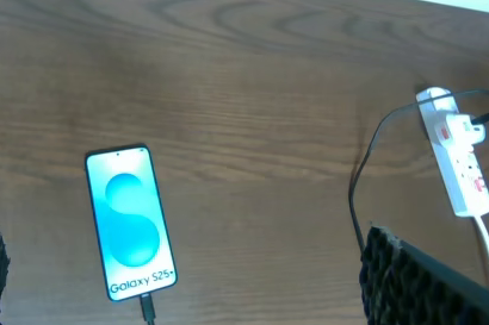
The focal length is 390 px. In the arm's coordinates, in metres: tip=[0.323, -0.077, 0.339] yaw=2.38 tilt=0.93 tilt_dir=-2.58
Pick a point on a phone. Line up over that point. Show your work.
Phone: at (131, 227)
Going straight down, the gripper lands at: (81, 284)
Error right in the image ≈ 0.046 m
Error up in the image ≈ 0.058 m
Image right, in the arm's axes = (cos(yaw), sin(yaw)) = (cos(2.38), sin(2.38)) = (-0.724, 0.690)
Image up, in the arm's axes = (-sin(yaw), cos(yaw)) = (-0.690, -0.724)
Move = error right * image right + error up * image up = 0.046 * (-0.724, 0.690) + 0.058 * (-0.690, -0.724) = (-0.073, -0.010) m
Target = tip + move = (0.323, -0.077) + (-0.073, -0.010) = (0.250, -0.087) m
Distance to move = sqrt((-0.073)^2 + (-0.010)^2) = 0.074 m
Already lined up (within 0.02 m)? 0.074 >= 0.02, so no
